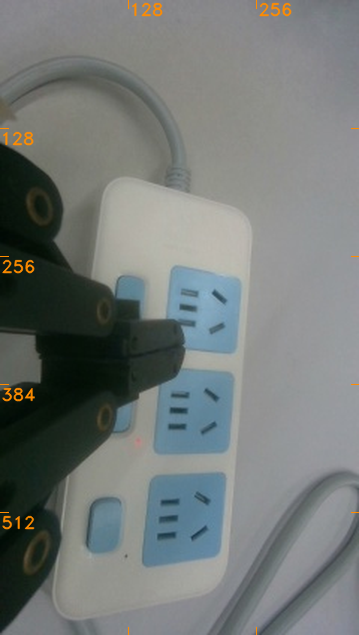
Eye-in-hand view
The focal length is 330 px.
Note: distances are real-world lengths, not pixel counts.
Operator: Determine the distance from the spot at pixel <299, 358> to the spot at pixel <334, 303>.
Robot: around 4.5 cm
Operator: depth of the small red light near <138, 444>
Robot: around 12.5 cm
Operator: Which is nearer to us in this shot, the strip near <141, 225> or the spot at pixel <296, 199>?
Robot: the strip near <141, 225>
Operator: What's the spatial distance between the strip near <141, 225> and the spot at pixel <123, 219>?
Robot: around 0.7 cm
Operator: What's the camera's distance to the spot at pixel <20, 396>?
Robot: around 7.0 cm
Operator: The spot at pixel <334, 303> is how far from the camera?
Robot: around 20.6 cm
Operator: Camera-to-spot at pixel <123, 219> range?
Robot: around 12.9 cm
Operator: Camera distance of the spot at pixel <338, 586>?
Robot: around 19.3 cm
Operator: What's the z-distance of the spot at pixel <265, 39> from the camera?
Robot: around 19.9 cm
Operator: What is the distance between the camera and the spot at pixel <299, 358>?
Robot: around 19.3 cm
